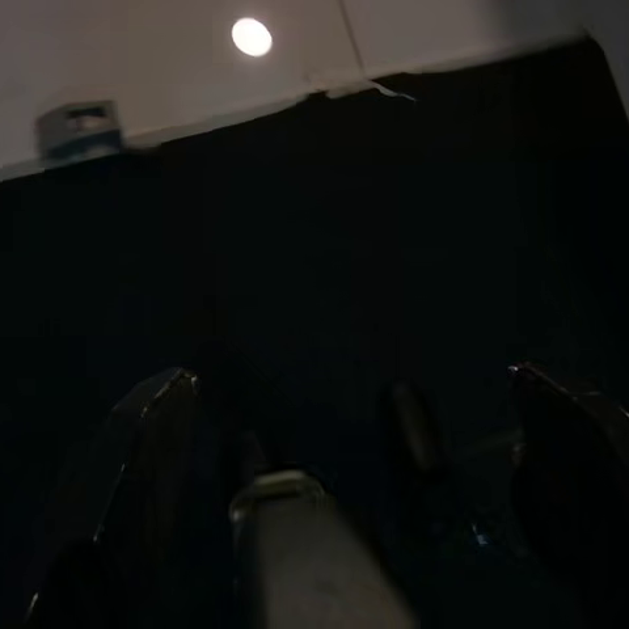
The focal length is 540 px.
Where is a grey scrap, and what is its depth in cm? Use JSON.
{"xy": [77, 129], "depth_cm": 64.4}
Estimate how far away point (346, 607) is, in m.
0.180
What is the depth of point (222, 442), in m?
0.628
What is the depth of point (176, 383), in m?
0.104
